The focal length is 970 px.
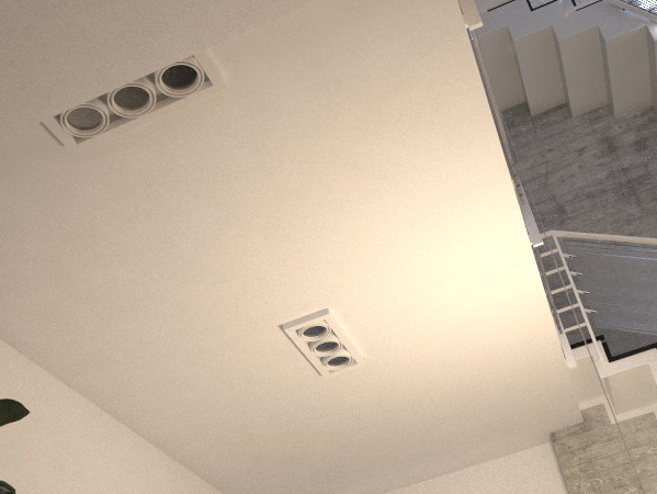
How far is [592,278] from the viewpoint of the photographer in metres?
6.39

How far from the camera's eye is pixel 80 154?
3.74 m

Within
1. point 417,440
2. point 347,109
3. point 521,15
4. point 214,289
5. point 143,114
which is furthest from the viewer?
point 521,15

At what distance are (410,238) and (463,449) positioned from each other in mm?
2717

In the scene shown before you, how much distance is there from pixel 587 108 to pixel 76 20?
19.0ft

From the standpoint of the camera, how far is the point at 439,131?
4047mm

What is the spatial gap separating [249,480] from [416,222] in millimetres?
2811

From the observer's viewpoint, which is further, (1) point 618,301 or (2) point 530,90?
(2) point 530,90

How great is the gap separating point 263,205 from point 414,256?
0.90m

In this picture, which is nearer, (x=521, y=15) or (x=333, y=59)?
(x=333, y=59)

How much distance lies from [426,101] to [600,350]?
9.56 feet

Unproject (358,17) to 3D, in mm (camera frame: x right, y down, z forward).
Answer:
(101, -788, 3487)

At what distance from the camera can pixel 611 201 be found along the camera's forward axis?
25.2ft

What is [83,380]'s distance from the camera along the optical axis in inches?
199

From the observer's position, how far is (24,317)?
450cm

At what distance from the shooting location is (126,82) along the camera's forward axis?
334 cm

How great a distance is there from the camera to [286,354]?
5252mm

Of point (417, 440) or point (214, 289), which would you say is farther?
point (417, 440)

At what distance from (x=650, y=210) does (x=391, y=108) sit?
168 inches

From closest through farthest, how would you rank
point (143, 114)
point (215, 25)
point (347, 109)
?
1. point (215, 25)
2. point (143, 114)
3. point (347, 109)

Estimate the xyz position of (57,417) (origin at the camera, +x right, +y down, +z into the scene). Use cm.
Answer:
(-138, 86, 484)

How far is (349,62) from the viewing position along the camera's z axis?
3.64m

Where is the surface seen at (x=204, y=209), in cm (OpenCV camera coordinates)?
(-52, -16, 414)
